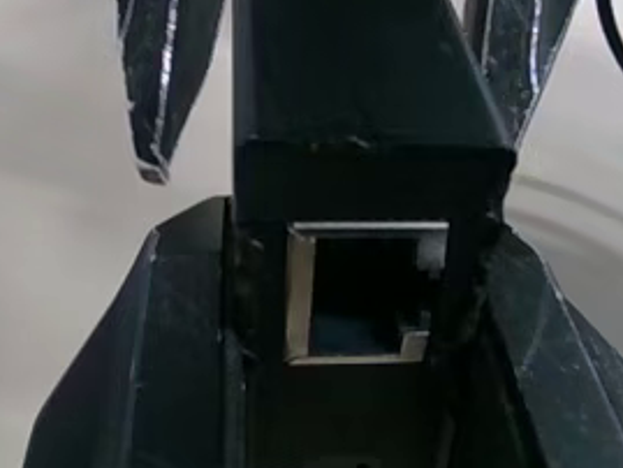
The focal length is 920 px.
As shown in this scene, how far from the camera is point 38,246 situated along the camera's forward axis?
0.259 meters

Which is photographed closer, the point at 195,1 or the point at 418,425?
the point at 418,425

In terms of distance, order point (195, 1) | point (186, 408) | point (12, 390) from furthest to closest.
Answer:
point (12, 390) → point (195, 1) → point (186, 408)

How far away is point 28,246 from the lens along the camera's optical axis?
25.8 cm

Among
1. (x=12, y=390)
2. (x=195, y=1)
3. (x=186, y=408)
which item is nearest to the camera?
(x=186, y=408)

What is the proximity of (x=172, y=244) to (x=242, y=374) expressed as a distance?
15mm

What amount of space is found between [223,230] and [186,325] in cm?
1.5

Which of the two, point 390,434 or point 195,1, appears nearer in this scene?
point 390,434

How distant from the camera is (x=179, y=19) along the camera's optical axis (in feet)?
0.386

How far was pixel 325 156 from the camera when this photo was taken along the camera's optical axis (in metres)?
0.069

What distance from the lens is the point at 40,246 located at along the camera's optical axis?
10.22 inches

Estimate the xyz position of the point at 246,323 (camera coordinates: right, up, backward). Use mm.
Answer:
(-5, -7, -75)

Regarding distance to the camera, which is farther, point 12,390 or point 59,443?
point 12,390

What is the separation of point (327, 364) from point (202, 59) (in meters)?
0.059

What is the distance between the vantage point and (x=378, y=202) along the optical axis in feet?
0.232

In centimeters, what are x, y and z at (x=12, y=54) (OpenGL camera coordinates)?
(-10.7, 6.4, -31.8)

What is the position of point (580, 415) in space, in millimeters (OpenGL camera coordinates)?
(19, -13, -68)

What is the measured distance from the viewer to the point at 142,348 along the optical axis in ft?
0.231

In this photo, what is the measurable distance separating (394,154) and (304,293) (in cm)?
1.4

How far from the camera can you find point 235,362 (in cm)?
7.3

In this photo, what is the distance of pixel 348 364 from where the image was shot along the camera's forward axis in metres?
0.077
